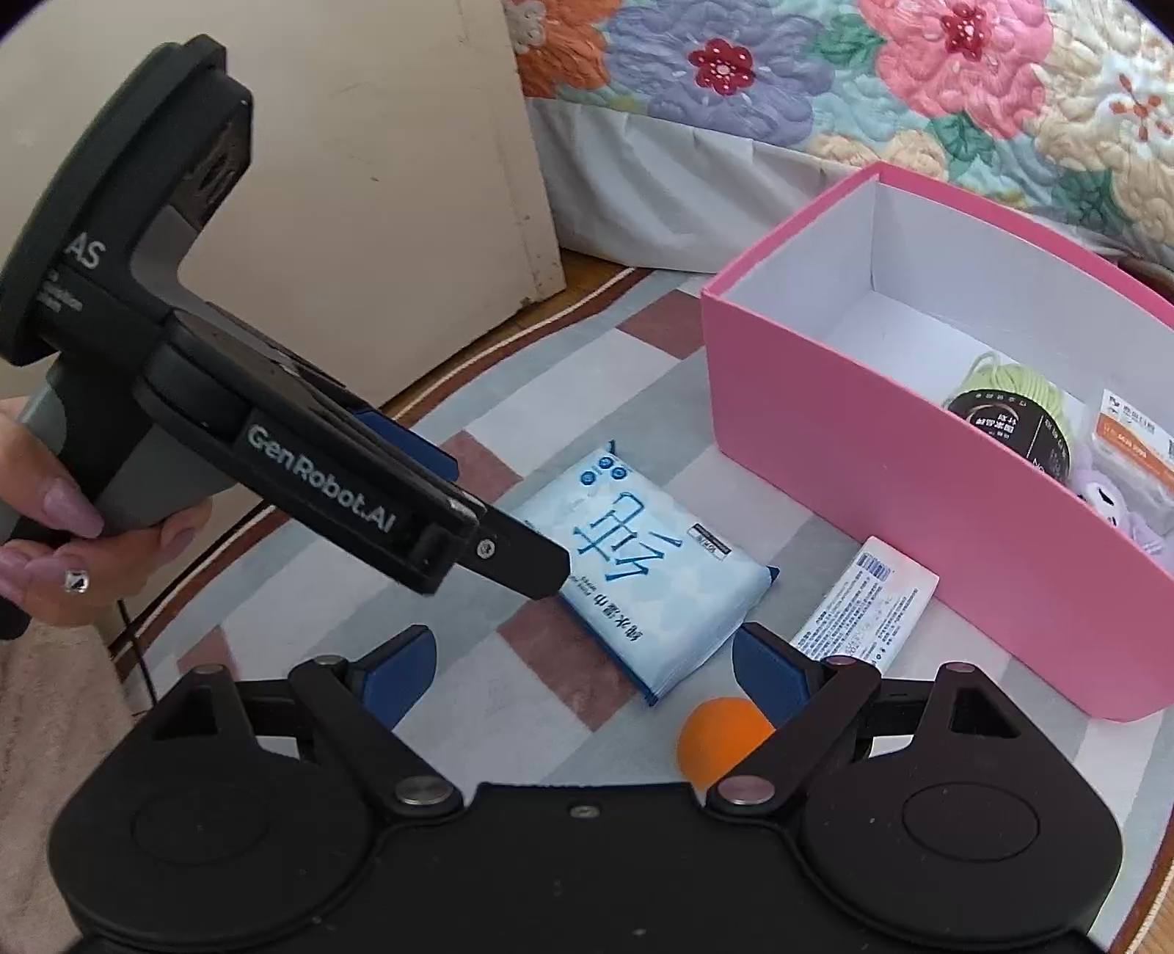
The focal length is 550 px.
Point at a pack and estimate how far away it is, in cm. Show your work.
Pixel: (646, 580)
Endpoints: (575, 613), (693, 515)
Size in the image = sqrt((693 - 575)**2 + (613 - 515)**2) = 153 px
Actual size ~ 7.2 cm
Distance from the camera = focal length * actual size / size in the image = 550 * 7.2 / 153 = 25.9 cm
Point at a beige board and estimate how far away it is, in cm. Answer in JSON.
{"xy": [382, 147], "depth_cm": 26.8}
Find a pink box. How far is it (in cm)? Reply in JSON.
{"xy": [918, 514], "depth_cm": 20.1}
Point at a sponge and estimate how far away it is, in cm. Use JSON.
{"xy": [716, 738], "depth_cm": 18.4}
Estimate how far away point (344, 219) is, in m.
0.280
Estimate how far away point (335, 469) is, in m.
0.097
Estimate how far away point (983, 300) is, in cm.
27.3
